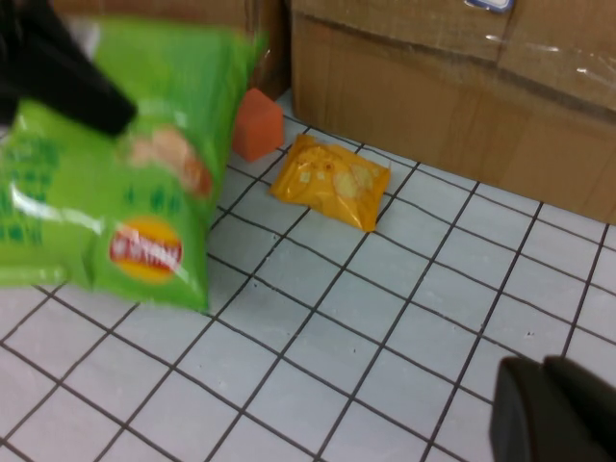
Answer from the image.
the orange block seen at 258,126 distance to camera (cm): 42.7
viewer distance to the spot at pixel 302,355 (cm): 34.3
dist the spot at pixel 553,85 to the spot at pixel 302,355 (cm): 22.0
